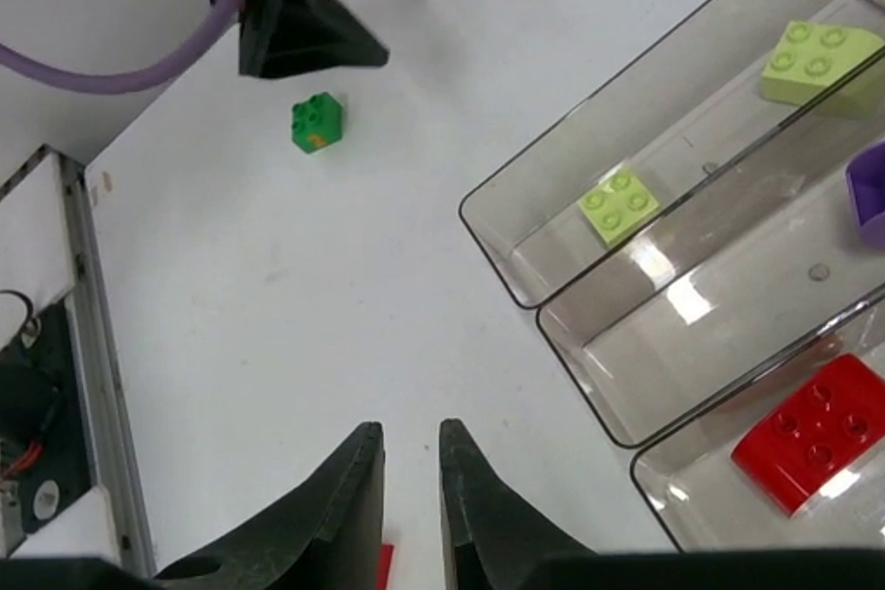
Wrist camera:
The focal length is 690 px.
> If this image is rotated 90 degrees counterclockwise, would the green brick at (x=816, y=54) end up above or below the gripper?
Above
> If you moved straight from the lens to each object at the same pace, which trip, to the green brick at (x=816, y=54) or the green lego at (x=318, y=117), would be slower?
The green lego
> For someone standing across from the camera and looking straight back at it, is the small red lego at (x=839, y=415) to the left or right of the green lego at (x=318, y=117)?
Left
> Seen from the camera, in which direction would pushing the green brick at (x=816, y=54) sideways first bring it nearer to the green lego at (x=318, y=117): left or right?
Left
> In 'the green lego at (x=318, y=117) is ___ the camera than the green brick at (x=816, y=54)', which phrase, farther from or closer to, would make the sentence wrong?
Closer to
